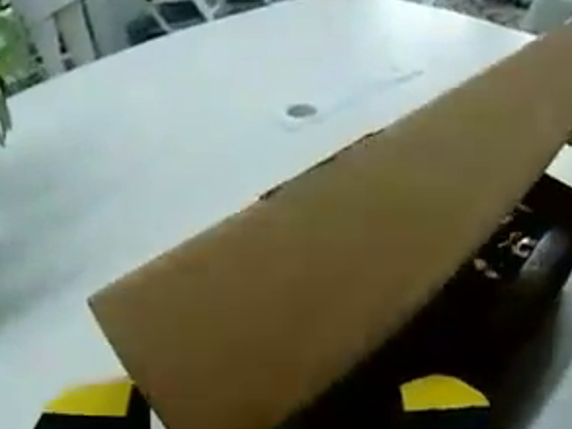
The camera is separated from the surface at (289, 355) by 0.084 meters.
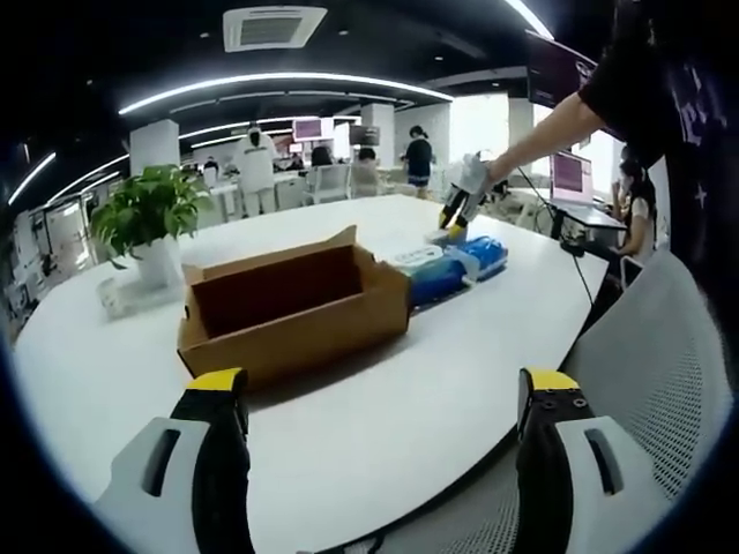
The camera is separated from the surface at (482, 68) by 3.130 meters.
